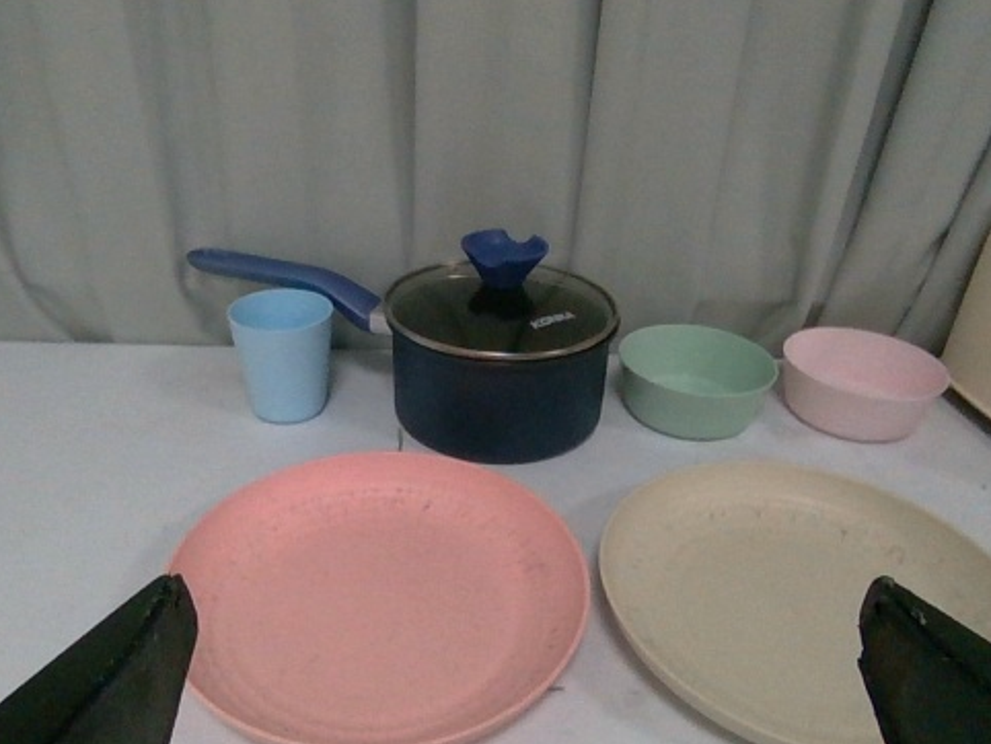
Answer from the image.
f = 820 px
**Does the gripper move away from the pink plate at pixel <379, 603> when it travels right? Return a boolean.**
True

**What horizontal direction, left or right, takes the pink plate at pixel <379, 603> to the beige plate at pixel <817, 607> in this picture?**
Right.

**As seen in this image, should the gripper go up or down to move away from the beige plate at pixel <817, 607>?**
Up.

